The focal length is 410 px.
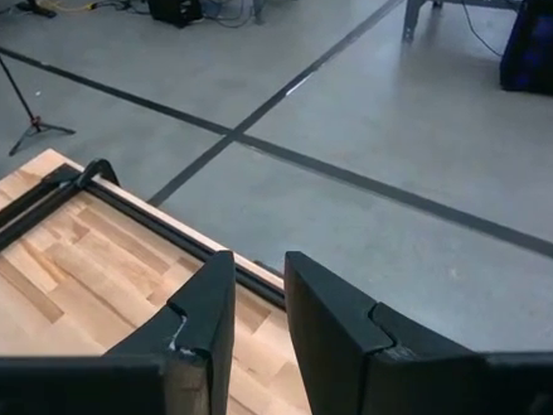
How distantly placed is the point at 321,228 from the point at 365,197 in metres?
0.29

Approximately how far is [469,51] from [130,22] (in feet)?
9.36

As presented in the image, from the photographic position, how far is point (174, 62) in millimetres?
3054

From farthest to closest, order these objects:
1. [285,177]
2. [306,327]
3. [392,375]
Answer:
[285,177] → [306,327] → [392,375]

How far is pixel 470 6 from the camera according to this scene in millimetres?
3337

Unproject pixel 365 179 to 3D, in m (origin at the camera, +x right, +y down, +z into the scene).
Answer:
(0.424, -0.134, 2.040)

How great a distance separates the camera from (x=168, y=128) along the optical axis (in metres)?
2.44

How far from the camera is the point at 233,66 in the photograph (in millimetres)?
2951

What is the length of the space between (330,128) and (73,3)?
11.832 ft

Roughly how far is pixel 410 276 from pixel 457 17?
97.26 inches

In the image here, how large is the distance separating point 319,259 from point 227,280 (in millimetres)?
1654

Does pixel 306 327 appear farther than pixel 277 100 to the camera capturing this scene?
No

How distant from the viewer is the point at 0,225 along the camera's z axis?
68.8 centimetres

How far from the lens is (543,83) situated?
8.140 ft

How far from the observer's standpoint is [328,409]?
8.0 centimetres

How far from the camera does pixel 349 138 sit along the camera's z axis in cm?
227.3

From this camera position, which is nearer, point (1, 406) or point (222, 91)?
point (1, 406)

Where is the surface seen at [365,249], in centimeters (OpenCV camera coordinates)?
(36.3, 17.1, 174.9)

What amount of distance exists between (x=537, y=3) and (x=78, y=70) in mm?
3024

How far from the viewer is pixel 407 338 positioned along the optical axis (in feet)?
0.22

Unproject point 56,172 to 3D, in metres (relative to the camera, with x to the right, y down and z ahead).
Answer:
(-0.438, -0.070, 0.771)

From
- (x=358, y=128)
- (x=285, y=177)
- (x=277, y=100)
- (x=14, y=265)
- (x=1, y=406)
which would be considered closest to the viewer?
(x=1, y=406)
